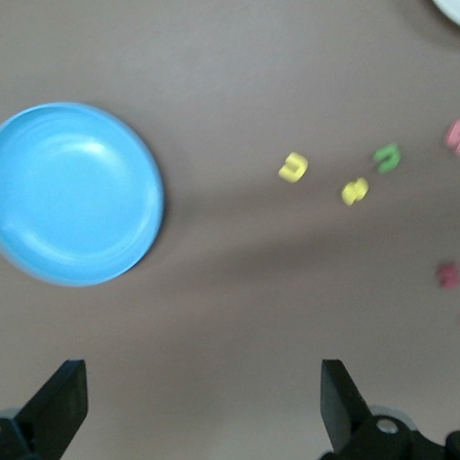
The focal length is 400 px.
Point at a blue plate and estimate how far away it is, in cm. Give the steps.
Location: (68, 185)
Opposite edges: (1, 126), (137, 262)
Apparent size = √((137 - 1)² + (262 - 126)²) = 192 px
Actual size ≈ 19.7 cm
Depth = focal length · actual size / apparent size = 400 · 19.7 / 192 = 41.0 cm
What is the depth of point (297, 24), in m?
0.399
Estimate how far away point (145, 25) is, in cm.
40.0
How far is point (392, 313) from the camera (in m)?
0.476
